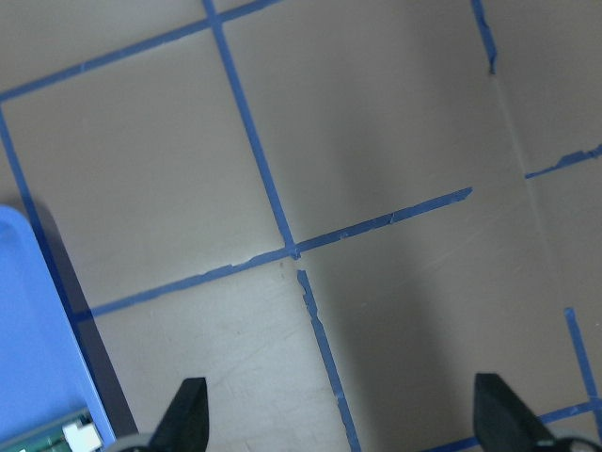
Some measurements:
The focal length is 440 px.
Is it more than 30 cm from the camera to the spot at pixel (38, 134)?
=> yes
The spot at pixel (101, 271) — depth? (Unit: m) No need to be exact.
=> 0.44 m
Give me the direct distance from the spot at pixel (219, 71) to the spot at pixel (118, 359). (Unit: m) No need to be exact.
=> 0.31 m
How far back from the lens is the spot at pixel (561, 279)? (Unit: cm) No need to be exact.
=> 43 cm
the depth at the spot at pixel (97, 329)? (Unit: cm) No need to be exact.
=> 45 cm
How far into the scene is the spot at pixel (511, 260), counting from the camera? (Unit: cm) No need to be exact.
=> 43 cm
